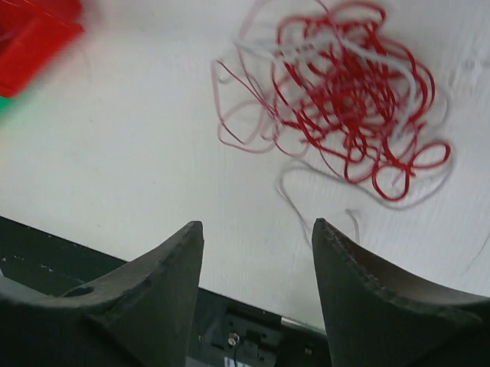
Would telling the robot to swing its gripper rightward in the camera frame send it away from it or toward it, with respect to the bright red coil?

Toward it

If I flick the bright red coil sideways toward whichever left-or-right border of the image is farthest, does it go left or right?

Left

